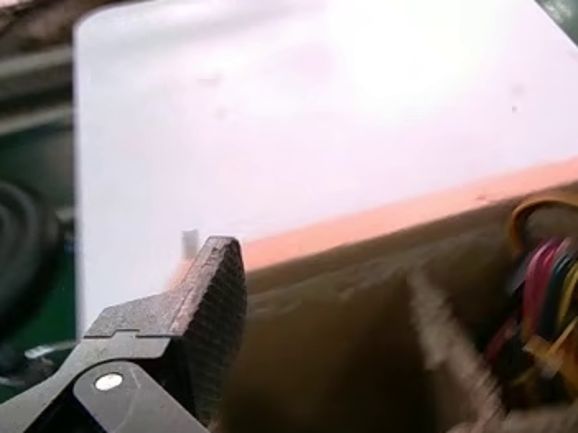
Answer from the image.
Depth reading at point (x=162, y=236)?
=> 27.4 inches.
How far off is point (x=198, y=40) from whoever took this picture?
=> 36.7 inches.
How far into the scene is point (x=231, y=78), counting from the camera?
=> 34.0 inches.
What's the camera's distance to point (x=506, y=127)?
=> 28.8 inches.
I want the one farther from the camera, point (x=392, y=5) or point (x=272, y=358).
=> Point (x=392, y=5).
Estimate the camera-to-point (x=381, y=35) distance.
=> 34.8 inches.
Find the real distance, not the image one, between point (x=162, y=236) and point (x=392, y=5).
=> 17.7 inches.
